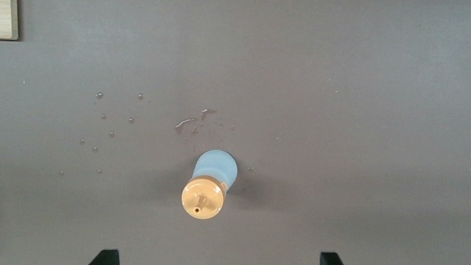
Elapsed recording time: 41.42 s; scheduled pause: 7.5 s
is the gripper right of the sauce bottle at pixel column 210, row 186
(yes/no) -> Yes.
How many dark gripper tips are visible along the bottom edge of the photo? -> Two dark gripper tips are visible along the bottom edge.
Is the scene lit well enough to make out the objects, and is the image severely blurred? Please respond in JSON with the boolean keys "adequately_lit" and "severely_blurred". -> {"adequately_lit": true, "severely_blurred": false}
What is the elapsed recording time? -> The elapsed recording time is 41.42 s.
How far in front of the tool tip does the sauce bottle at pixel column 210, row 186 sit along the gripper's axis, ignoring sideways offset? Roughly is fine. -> 257 mm along the approach axis.
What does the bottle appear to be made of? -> Most likely plastic
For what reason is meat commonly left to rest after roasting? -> Meat is rested after roasting so that it retains more of its juices when it is carved.
